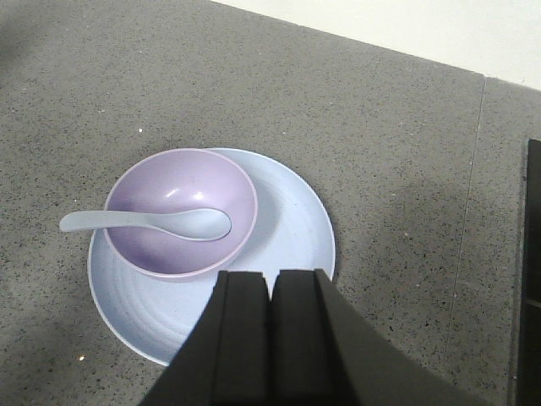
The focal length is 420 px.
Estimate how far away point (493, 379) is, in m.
0.352
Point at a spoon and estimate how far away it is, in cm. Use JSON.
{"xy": [199, 224], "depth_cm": 40.3}
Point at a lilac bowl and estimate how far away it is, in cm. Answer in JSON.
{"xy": [172, 181], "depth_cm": 41.0}
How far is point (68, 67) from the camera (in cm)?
54.7
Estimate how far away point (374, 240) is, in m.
0.420
